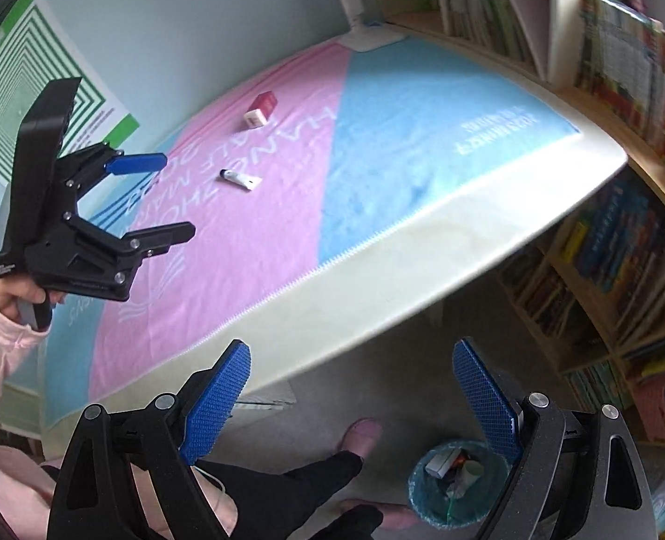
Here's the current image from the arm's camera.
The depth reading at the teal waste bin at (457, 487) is 57.3cm.
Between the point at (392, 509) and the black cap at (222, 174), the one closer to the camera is the black cap at (222, 174).
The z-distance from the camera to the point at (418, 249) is 22.9cm.
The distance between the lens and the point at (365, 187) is 27.5cm.
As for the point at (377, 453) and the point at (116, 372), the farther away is the point at (377, 453).
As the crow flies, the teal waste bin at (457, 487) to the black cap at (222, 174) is 92.2cm.
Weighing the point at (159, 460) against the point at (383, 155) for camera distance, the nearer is the point at (159, 460).
